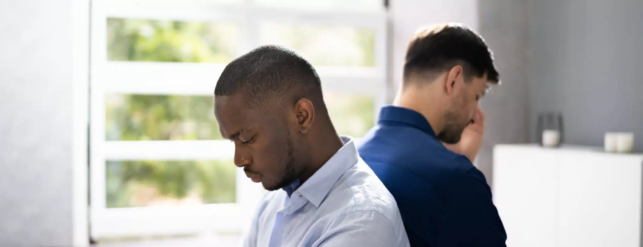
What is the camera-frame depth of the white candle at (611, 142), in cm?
228.7
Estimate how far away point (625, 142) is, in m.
2.242
